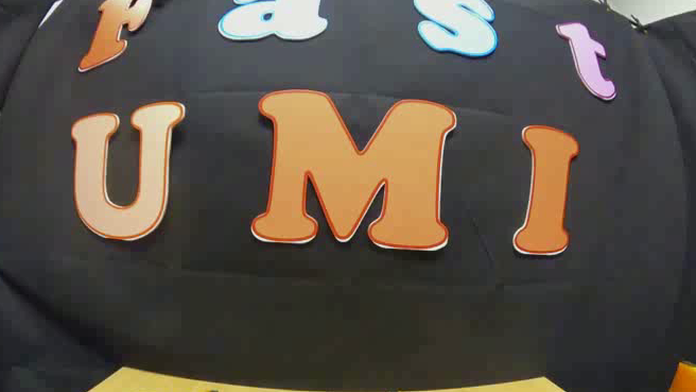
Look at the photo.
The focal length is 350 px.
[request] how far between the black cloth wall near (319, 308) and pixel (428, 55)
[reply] Looks like 24.8 inches.
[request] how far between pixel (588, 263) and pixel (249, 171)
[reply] Looks like 30.8 inches.
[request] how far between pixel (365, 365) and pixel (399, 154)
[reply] Looks like 20.2 inches.
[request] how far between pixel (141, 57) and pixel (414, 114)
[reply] Looks like 23.6 inches.
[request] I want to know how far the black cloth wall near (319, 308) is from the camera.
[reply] It's roughly 25.4 inches from the lens.
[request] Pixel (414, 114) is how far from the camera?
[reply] Maybe 25.0 inches.
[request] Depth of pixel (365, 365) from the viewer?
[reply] Looks like 26.0 inches.
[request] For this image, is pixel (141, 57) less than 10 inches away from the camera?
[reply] No
